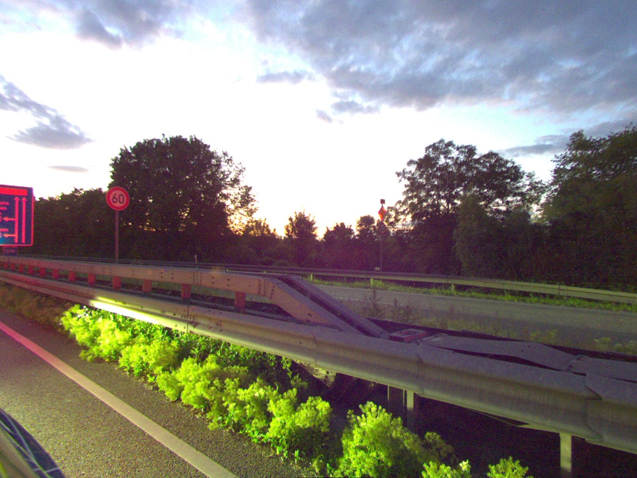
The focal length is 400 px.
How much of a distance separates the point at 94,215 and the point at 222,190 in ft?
72.7

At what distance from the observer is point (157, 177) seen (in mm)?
34358

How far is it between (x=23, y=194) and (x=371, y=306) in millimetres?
22053

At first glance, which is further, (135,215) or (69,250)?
(69,250)

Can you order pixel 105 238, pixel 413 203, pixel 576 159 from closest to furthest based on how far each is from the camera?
pixel 576 159, pixel 413 203, pixel 105 238

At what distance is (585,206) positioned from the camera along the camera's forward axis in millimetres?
15231

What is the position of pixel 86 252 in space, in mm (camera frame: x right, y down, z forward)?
(-30339, 1678, 53386)

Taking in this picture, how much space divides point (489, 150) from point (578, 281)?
20314 mm

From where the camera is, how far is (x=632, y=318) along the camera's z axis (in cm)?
990

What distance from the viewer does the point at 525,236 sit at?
677 inches

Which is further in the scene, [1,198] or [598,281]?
[1,198]

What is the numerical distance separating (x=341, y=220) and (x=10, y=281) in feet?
228

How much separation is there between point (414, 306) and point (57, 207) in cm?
6648

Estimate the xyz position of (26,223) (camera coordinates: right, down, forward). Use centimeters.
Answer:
(-1652, -84, 2325)

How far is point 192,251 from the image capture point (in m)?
35.2

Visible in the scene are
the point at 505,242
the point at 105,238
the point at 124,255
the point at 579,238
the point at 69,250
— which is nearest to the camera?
the point at 579,238

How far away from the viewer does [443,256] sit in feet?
108

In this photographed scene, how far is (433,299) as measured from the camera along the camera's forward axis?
13759mm

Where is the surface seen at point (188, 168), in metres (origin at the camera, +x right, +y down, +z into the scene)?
(-11.47, -6.06, 35.80)

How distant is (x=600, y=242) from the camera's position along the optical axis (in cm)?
1551

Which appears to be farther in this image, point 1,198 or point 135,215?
point 135,215

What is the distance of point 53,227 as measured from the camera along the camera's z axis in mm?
61656

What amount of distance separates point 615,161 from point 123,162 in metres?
38.0
